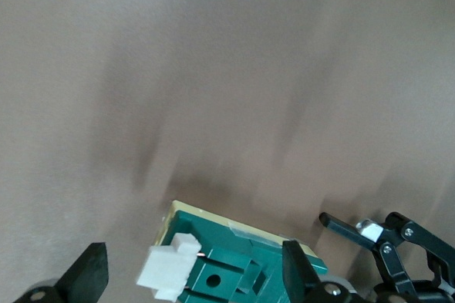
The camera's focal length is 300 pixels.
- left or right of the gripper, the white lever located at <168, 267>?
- Left
